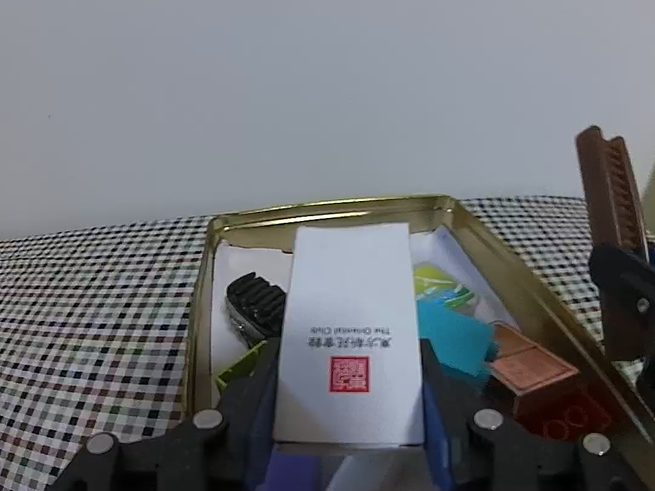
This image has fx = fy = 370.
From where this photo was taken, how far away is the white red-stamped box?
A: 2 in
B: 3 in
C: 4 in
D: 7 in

C

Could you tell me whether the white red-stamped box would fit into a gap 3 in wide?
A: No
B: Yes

B

